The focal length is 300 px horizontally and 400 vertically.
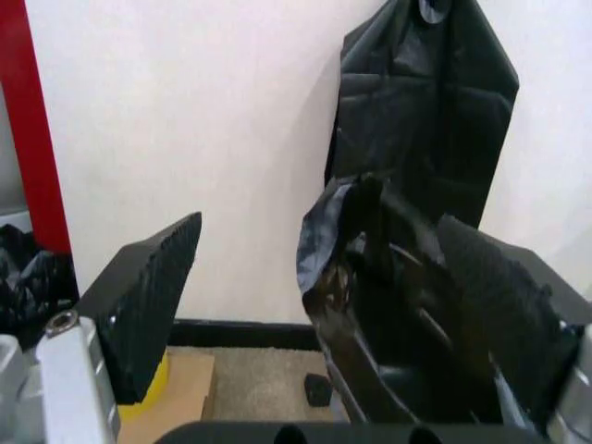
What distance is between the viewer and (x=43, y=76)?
1.494 feet

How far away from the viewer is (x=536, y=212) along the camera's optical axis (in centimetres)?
59.4

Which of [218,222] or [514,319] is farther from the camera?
[218,222]

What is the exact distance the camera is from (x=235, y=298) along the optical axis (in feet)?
2.017

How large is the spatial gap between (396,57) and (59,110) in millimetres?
538

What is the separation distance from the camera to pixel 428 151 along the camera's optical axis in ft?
1.661

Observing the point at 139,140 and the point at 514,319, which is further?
the point at 139,140

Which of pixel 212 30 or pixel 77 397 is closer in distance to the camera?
pixel 77 397

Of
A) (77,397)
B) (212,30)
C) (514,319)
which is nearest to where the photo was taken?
(77,397)

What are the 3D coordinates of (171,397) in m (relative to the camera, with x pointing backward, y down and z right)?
(-0.479, 0.208, -0.205)

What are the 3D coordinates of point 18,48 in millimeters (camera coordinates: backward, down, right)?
(-560, -256, -537)

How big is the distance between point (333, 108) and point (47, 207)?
26.09 inches

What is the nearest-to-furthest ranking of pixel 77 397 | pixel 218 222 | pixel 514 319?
pixel 77 397 < pixel 514 319 < pixel 218 222

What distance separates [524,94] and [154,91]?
629 millimetres

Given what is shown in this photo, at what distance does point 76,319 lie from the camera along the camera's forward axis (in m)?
0.068

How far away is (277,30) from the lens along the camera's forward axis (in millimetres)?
459

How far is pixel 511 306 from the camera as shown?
85 mm

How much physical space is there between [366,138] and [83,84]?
0.455m

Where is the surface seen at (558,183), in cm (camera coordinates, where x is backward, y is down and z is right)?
(-57.6, -6.2, 50.4)

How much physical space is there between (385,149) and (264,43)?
9.18 inches

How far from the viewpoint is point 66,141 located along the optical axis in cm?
48.8

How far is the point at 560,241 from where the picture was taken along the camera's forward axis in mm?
620

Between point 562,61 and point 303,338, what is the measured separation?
0.605 metres
